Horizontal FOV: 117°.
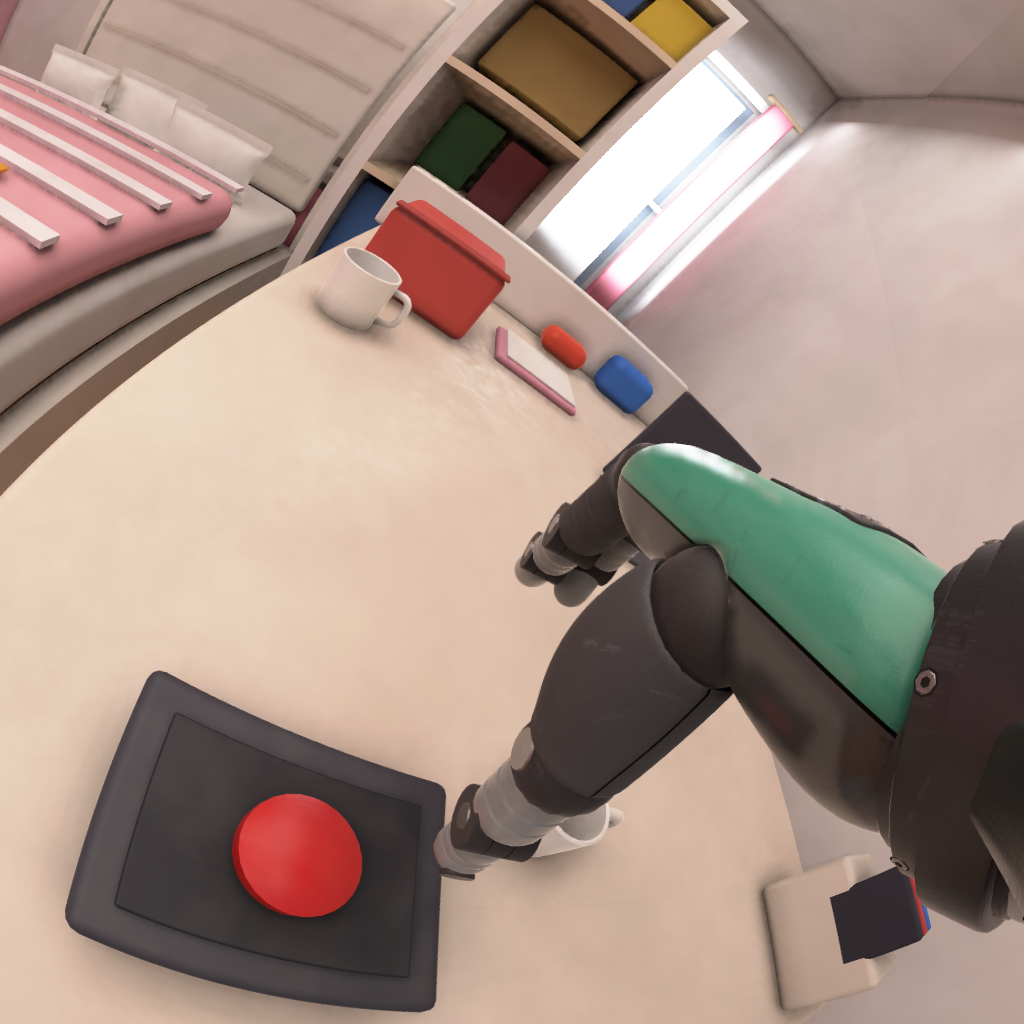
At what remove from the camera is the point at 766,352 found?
1.359 m

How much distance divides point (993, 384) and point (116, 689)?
135.2 cm

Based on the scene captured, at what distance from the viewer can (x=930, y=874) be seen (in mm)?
36

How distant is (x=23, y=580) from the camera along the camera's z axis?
20.1cm

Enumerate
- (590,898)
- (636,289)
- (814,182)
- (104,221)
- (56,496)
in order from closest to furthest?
(56,496)
(590,898)
(104,221)
(814,182)
(636,289)

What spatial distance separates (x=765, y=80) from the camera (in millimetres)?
1606

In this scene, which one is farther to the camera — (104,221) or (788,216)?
(788,216)

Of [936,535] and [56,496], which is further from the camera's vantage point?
[936,535]

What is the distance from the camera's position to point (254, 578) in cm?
33.4

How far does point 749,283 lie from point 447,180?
1.232 metres

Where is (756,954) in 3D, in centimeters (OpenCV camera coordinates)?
(28.0, 50.7, 36.7)

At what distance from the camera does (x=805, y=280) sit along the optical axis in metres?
1.337

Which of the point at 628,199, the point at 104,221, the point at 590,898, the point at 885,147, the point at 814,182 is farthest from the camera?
the point at 628,199

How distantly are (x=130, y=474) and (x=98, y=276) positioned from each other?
88.1 cm

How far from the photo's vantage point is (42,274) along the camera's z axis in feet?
1.709

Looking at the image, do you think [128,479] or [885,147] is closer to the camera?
[128,479]

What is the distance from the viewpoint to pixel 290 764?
8.26 inches

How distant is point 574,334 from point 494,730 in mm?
1204

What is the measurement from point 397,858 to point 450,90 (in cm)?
181.0

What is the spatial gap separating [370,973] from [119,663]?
21.9 centimetres

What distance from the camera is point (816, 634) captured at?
2.55 inches

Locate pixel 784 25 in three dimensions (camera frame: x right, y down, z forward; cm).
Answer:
(133.0, -237.4, 135.4)

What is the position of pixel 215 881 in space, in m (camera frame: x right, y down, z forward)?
(-0.126, 0.157, 0.146)
